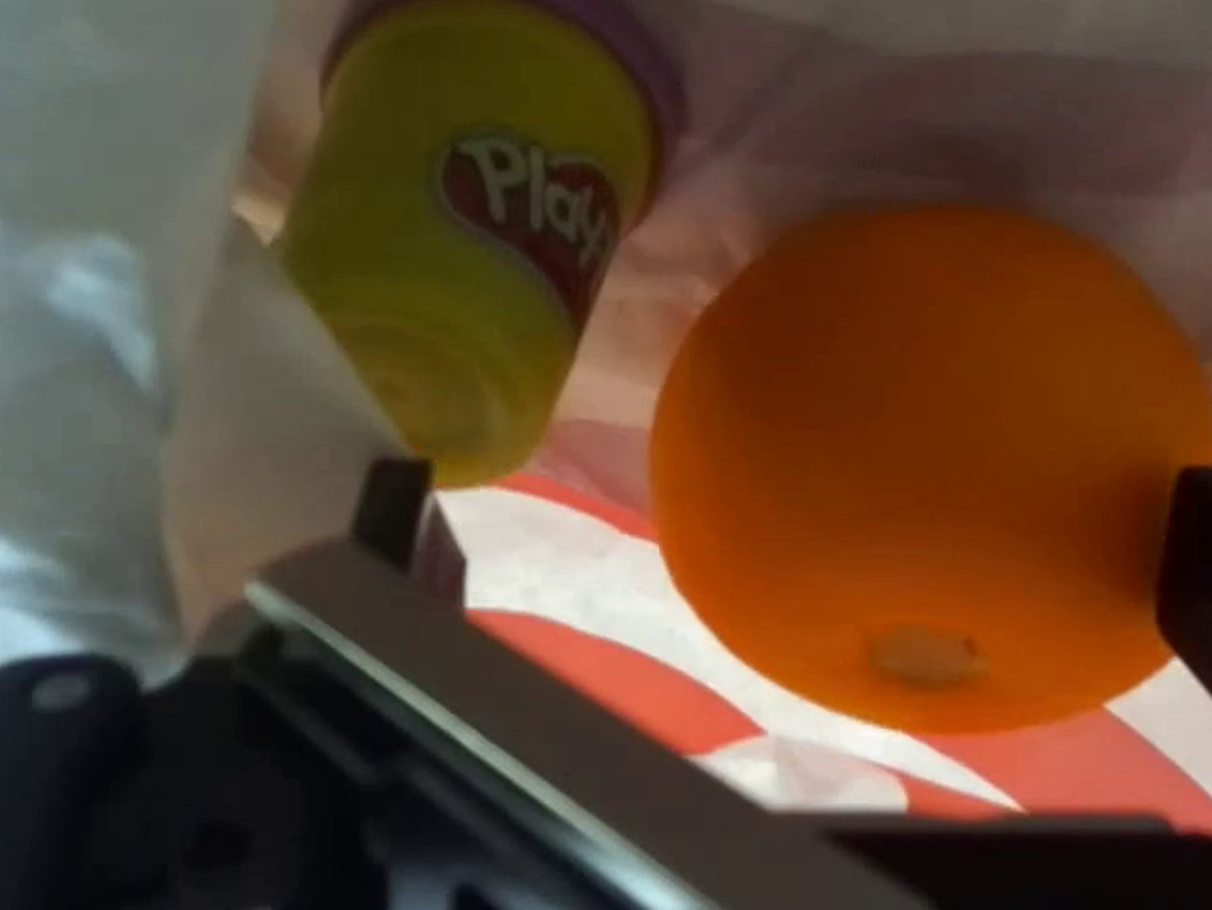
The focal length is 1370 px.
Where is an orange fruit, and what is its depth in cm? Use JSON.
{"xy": [921, 440], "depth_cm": 15.7}
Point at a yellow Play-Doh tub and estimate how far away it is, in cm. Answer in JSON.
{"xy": [473, 227], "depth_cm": 15.4}
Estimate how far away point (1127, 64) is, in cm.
16.3
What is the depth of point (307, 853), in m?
0.112
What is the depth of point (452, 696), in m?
0.097
